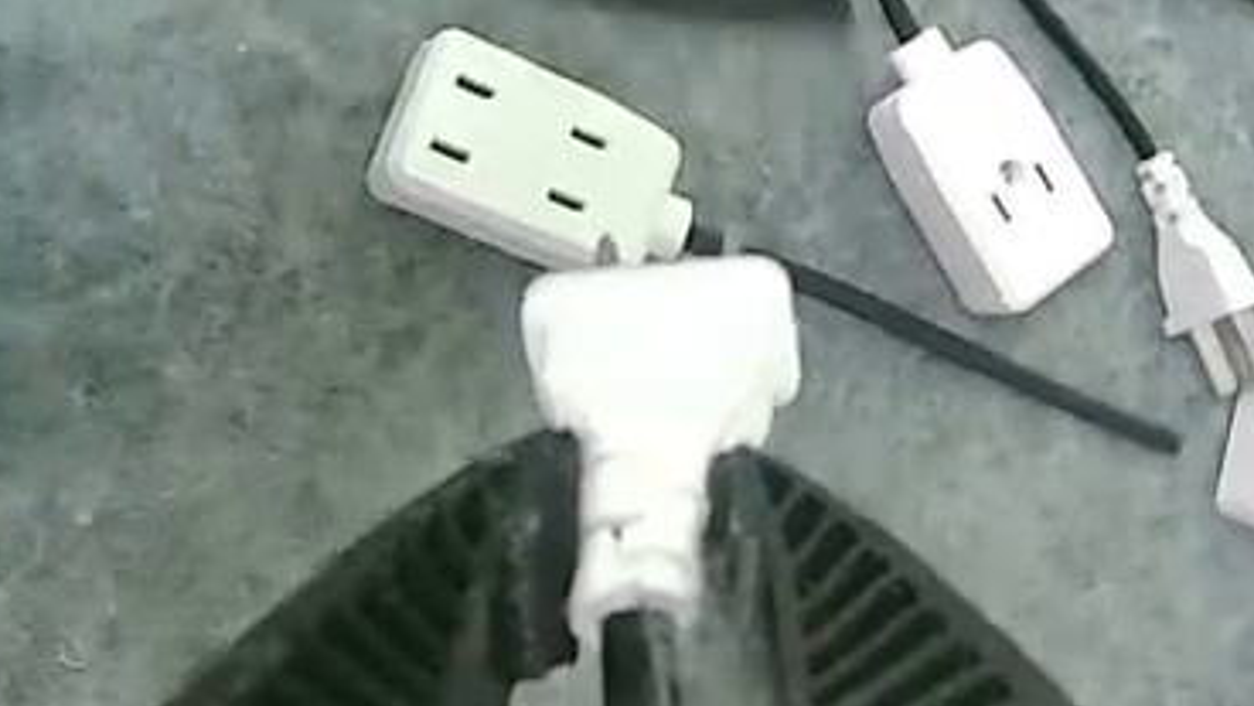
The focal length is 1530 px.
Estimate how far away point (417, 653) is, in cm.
10.3
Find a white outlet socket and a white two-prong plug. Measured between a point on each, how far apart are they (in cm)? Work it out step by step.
White outlet socket: pixel (516, 151), depth ≈ 26.4 cm
White two-prong plug: pixel (659, 370), depth ≈ 13.1 cm
Gap across the image ≈ 4.2 cm
Depth gap = 26.4 − 13.1 = 13.3 cm
Total distance = √(gap across the image² + depth gap²) = √(4.2² + 13.3²) = 13.9 cm
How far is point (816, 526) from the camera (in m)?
0.12
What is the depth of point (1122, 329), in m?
0.34
